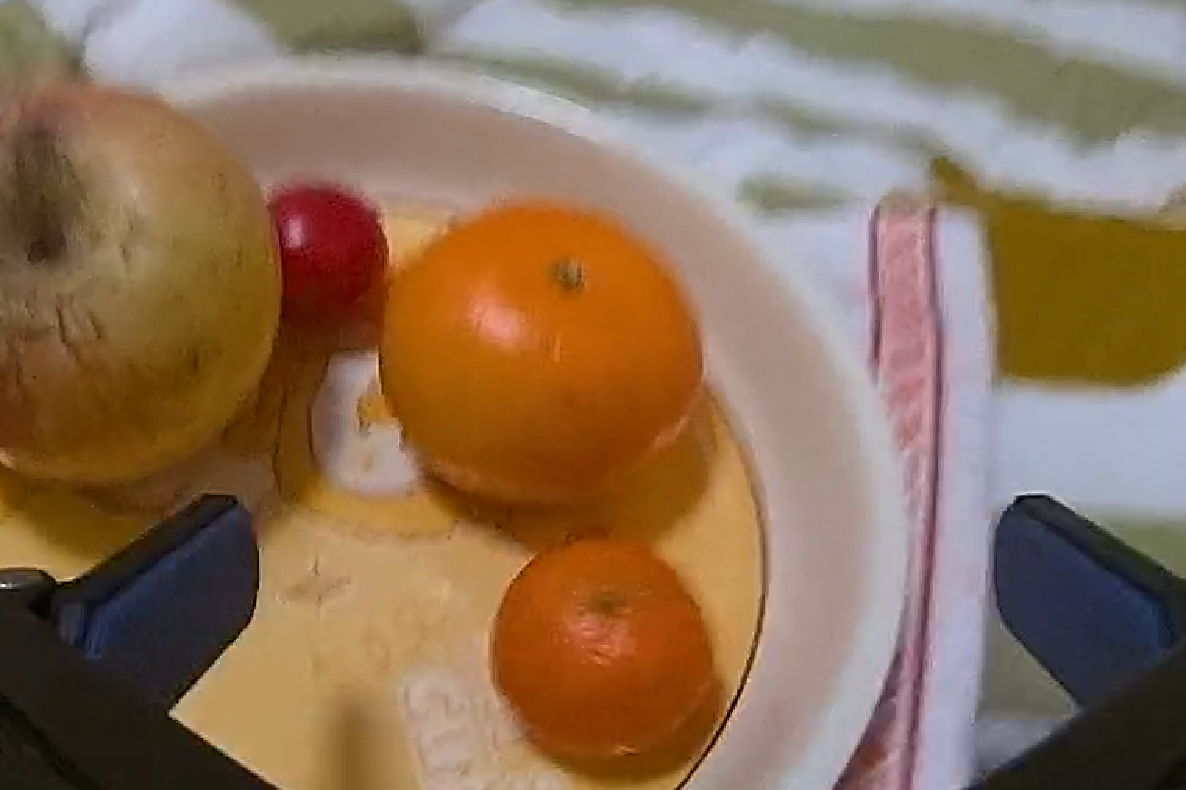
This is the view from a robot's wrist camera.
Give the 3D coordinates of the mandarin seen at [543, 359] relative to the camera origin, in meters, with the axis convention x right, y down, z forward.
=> (-0.012, 0.019, 0.195)
